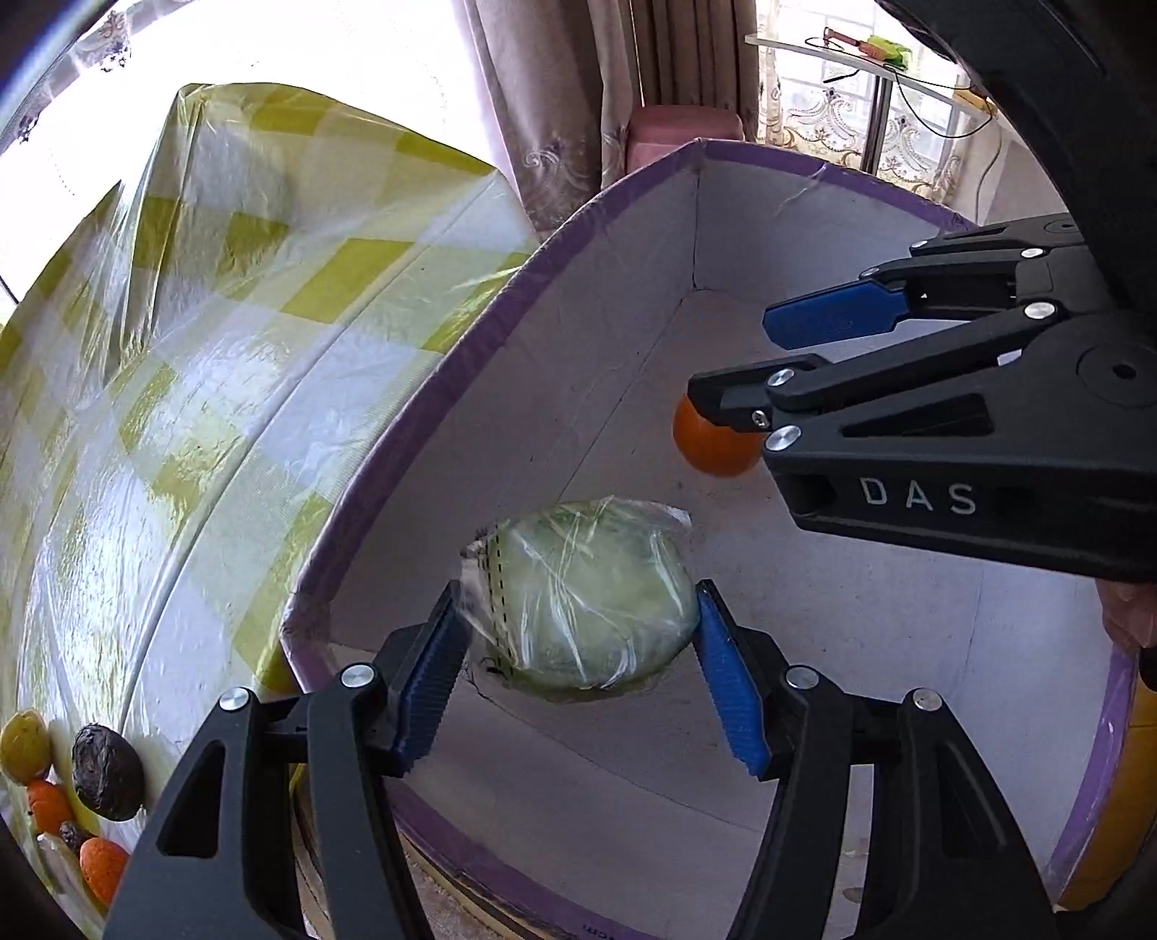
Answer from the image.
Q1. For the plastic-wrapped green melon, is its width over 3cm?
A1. yes

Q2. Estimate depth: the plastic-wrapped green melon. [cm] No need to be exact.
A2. 11cm

